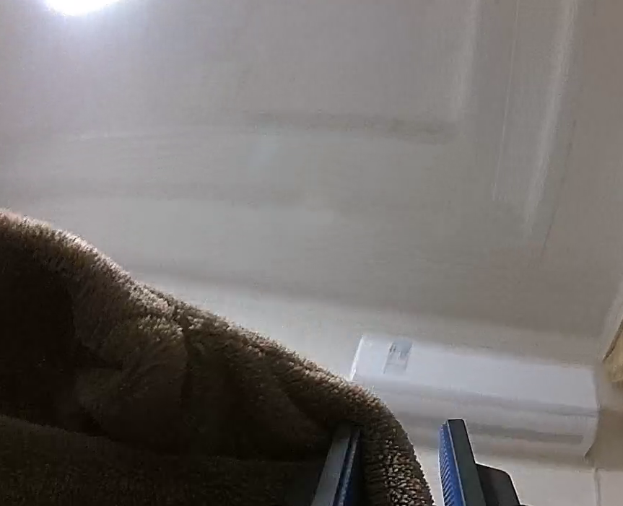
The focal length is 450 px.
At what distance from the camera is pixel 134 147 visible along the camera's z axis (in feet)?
6.396

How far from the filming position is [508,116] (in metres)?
1.320

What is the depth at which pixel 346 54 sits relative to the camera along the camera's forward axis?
1422 mm

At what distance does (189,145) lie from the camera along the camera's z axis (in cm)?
184.2

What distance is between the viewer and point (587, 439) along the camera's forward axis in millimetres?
1125

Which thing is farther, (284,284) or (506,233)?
(284,284)

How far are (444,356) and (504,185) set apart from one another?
63.6 cm

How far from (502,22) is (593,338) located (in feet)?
4.386

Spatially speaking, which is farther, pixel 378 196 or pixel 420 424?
pixel 378 196

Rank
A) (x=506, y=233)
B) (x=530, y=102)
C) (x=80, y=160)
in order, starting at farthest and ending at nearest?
1. (x=80, y=160)
2. (x=506, y=233)
3. (x=530, y=102)

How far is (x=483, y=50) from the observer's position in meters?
1.237

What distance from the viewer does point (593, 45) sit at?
105.5 cm

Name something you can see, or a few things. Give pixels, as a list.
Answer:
- garment [0,385]

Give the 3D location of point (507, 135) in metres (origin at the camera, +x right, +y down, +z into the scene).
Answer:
(0.632, -0.412, 1.354)

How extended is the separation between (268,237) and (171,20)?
3.367 ft

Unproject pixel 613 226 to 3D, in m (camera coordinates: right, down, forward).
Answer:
(1.057, -0.130, 1.330)

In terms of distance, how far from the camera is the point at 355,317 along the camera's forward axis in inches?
72.29

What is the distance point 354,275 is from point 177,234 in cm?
88.3
